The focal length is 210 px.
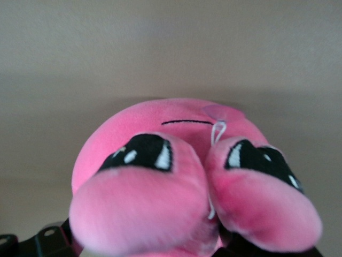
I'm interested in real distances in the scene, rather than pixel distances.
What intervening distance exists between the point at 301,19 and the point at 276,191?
19.0cm

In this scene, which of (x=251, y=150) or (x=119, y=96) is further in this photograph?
(x=119, y=96)

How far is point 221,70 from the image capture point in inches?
8.61

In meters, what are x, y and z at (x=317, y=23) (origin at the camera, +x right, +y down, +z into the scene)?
(0.144, -0.105, 0.203)

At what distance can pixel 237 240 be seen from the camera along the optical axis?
0.100 m

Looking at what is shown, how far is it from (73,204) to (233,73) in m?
0.192

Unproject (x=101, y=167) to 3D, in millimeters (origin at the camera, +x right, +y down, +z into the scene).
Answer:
(-36, 19, 105)

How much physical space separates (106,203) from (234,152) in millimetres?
75

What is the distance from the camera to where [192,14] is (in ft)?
0.666

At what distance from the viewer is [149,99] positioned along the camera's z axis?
9.02 inches

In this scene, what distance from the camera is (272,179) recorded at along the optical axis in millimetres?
103

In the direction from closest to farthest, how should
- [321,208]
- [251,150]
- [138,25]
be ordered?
[251,150] → [138,25] → [321,208]

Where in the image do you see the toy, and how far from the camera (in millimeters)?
(155, 156), 105 millimeters

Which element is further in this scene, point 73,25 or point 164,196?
point 73,25

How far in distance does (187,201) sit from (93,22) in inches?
7.90

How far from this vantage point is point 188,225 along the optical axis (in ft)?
0.293

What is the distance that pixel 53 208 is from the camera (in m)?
0.276

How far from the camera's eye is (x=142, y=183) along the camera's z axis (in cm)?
9.1
